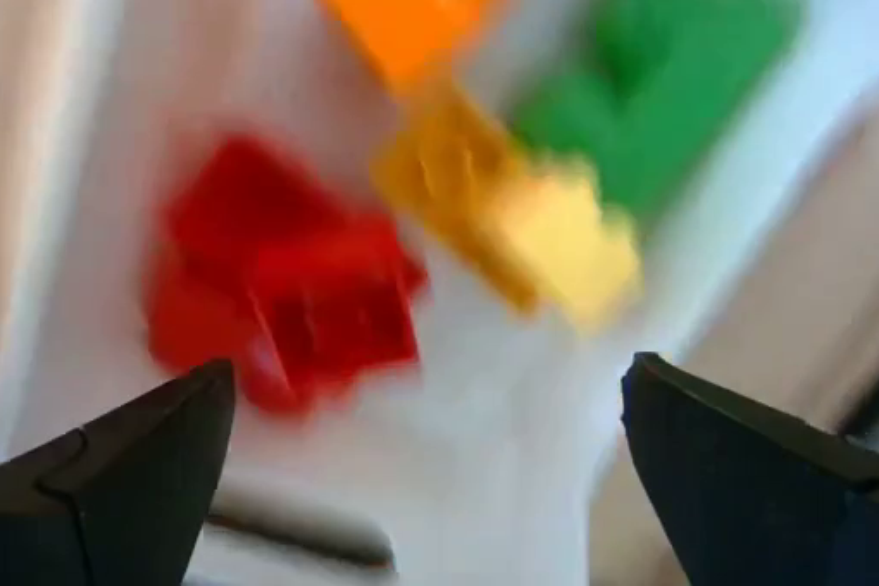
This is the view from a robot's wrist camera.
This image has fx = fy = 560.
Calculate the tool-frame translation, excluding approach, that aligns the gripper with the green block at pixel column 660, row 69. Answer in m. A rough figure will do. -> To center the green block at pixel column 660, row 69 on the tool axis, the gripper moves 0.06 m right and 0.06 m up.
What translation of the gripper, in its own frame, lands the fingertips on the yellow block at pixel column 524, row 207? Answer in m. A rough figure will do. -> It's 0.02 m right, 0.03 m up and 0.01 m forward in the gripper's frame.
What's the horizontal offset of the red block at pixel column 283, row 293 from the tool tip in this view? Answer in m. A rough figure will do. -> From here, 0.03 m left.
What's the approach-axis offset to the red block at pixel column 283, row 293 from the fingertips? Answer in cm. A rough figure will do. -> 3 cm ahead.
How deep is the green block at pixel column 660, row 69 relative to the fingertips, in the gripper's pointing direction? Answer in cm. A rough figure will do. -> 4 cm ahead.
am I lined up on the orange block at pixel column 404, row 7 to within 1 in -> no
